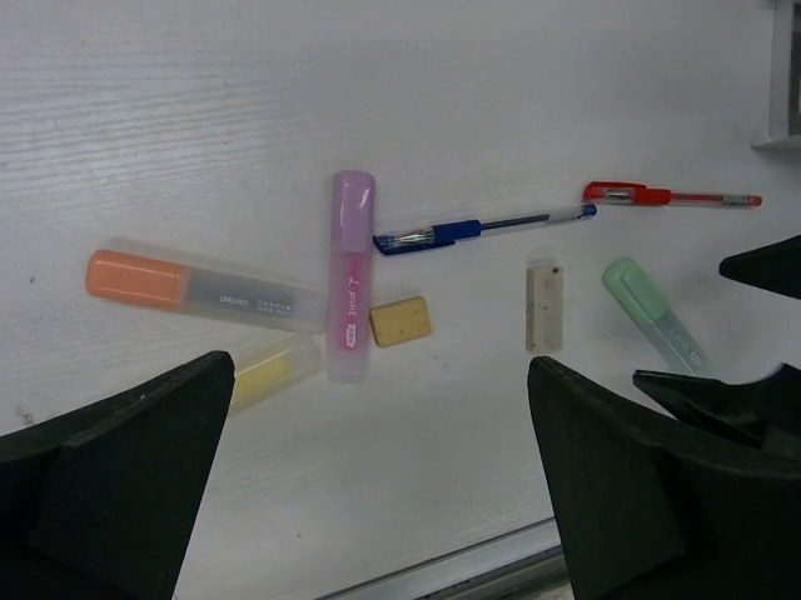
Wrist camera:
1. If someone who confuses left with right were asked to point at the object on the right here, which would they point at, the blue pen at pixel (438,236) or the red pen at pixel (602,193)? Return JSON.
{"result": "the blue pen"}
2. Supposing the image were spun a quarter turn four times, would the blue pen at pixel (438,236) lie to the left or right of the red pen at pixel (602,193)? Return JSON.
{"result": "left"}
